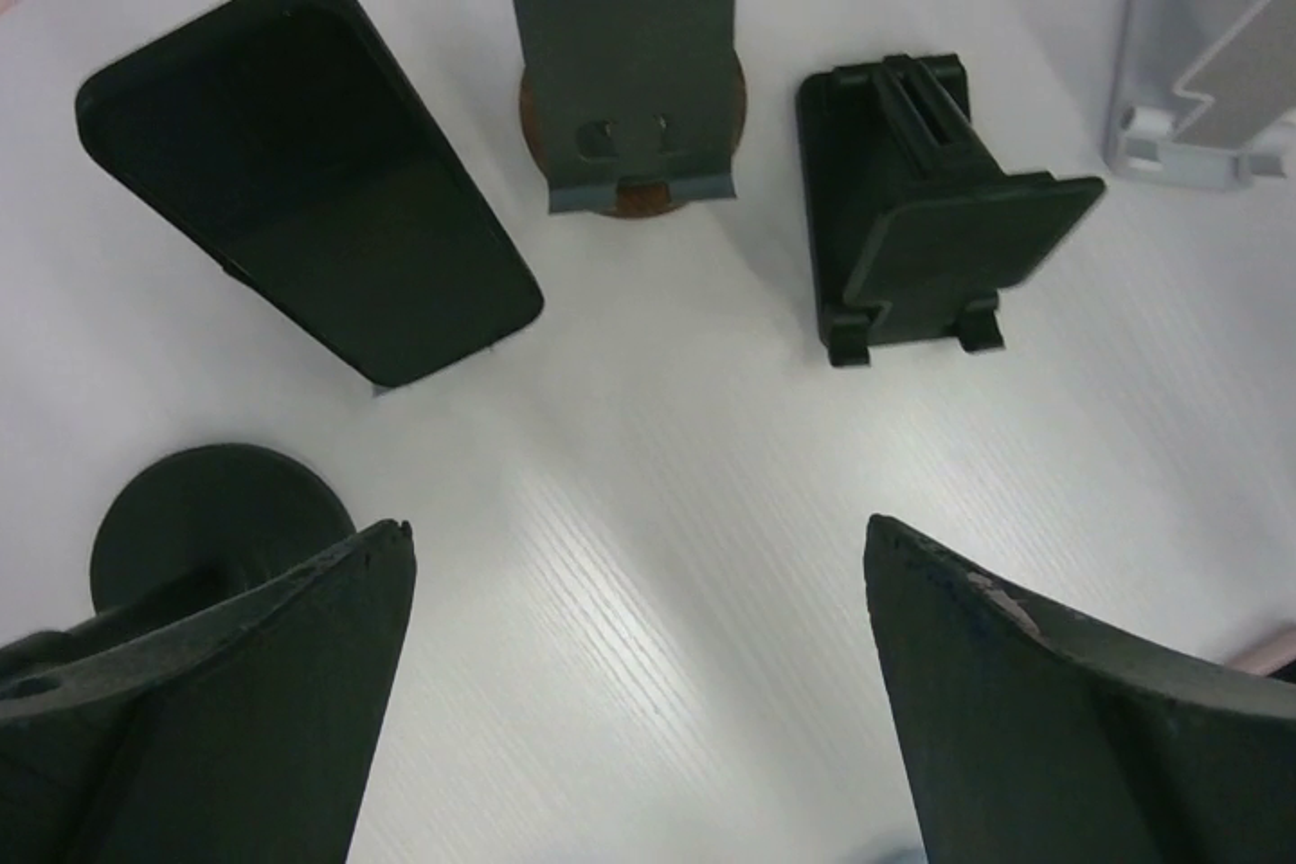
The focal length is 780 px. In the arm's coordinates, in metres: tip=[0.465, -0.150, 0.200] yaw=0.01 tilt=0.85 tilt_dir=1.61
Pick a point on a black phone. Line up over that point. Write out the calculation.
Black phone: at (260, 125)
Spot straight below the gripper: (651, 465)
Offset right in the image ≈ -0.096 m
Offset up in the image ≈ 0.096 m
Image right, in the arm's axes = (cos(yaw), sin(yaw)) = (cos(0.01), sin(0.01)) = (1.000, 0.010)
Image up, in the arm's axes = (-sin(yaw), cos(yaw)) = (-0.010, 1.000)
Move = offset right · image right + offset up · image up = -0.096 · (1.000, 0.010) + 0.096 · (-0.010, 1.000) = (-0.097, 0.095) m
New position = tip + move = (0.465, -0.150) + (-0.097, 0.095) = (0.368, -0.055) m
Distance to move = √((-0.097)² + 0.095²) = 0.136 m
Lined up before the move (within 0.02 m)? 0.136 ≥ 0.02, so no
